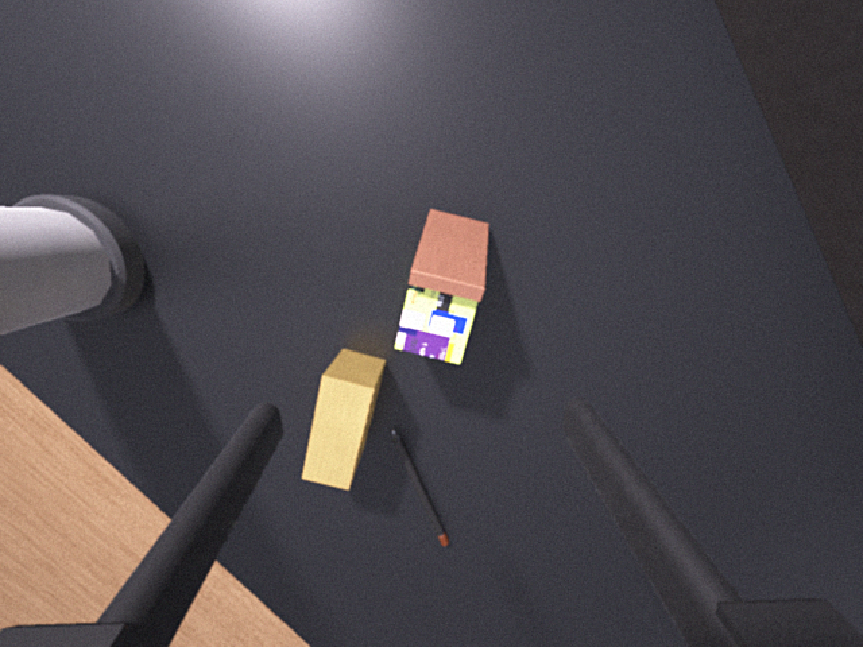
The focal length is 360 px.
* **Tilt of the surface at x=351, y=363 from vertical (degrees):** 0
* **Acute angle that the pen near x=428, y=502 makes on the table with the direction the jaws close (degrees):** 69
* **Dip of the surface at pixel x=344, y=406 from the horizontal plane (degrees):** 0
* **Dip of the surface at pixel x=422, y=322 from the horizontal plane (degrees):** 0
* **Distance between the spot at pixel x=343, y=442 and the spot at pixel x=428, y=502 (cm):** 11
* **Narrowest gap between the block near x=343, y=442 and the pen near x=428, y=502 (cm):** 2
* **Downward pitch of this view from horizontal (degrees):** 73
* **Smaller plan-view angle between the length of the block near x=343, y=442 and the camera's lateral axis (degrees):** 75
